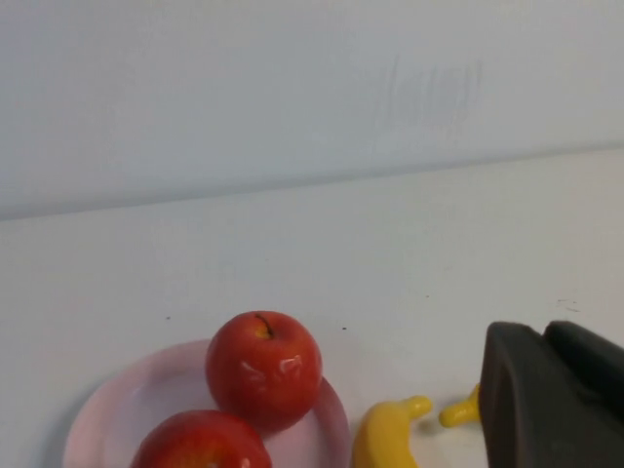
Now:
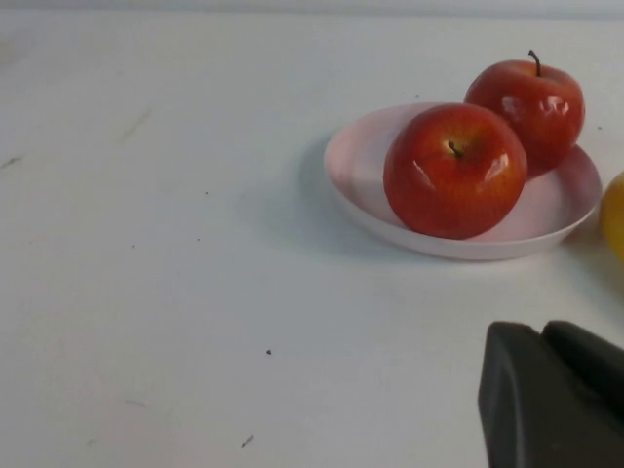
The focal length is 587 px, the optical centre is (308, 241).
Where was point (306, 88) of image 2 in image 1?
[49, 328]
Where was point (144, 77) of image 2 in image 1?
out of view
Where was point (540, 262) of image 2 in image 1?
out of view
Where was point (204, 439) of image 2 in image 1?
out of view
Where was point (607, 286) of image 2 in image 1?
out of view
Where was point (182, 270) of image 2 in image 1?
out of view
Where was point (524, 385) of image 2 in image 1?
on the gripper
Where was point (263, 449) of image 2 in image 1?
out of view
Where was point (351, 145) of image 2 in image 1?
[100, 424]
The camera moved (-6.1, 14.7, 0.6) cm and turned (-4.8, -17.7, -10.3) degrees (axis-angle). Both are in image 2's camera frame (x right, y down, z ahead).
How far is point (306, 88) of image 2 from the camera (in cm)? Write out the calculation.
Match in image 1: (49, 328)
Lens distortion: small
Without the rotation = (49, 328) rotated by (4.8, 17.7, 10.3) degrees = (239, 245)
Disparity in y = 245 - 88 = 157 px
Pixels from centre = 245 - 241 = 4 px
Depth = (focal length * move down - pixels from centre * move ahead) / disparity = (587 * 14.7 - 4 * 0.6) / 157 = (8628.9 - 2.4) / 157 = 8626.5 / 157 = 54.9 cm
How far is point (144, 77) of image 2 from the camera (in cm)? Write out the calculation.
Match in image 1: out of view, so can't triangulate
Estimated depth: about 58.4 cm
